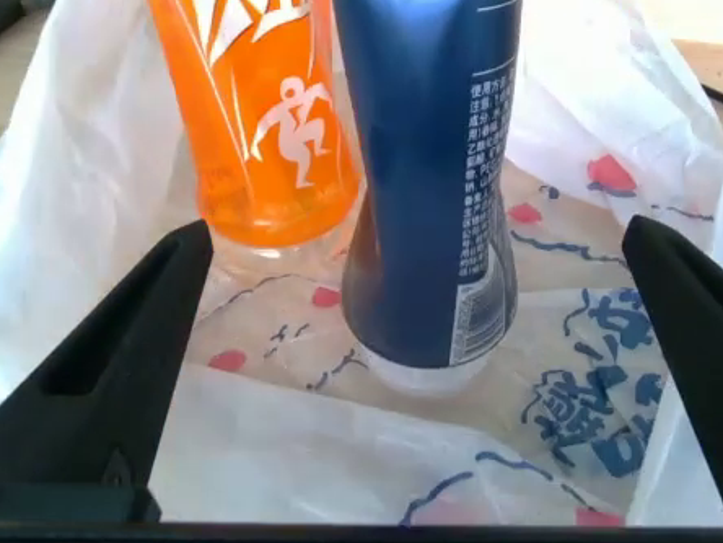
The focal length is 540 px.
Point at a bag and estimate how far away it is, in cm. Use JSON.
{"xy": [556, 445], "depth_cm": 15.8}
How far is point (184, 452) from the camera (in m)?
0.152
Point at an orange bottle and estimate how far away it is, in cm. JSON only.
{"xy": [241, 13], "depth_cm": 15.4}
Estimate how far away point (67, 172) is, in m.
0.163
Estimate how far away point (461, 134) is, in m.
0.093
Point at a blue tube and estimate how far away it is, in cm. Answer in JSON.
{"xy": [429, 15], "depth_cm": 7.8}
